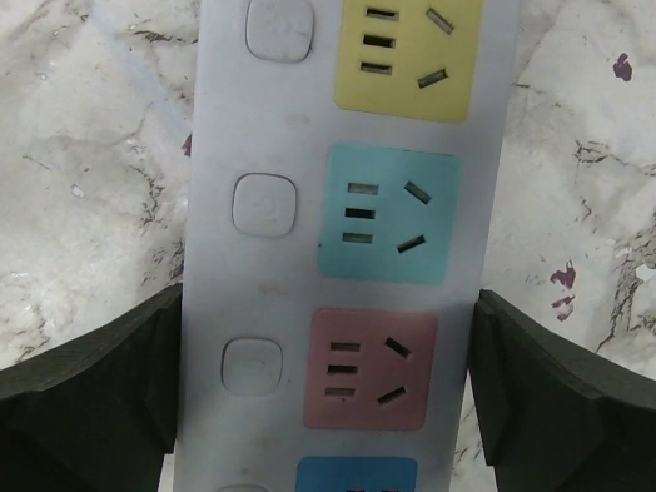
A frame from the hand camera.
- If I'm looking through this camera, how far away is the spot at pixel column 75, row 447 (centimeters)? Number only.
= 8.5
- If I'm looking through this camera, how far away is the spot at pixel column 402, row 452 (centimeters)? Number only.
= 13.3
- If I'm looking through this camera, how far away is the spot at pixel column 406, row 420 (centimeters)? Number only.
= 13.2
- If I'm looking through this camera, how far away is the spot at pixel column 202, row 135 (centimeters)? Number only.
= 11.8
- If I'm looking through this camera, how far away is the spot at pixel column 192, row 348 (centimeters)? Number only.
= 12.6
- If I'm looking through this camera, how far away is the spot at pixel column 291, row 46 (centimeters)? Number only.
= 11.5
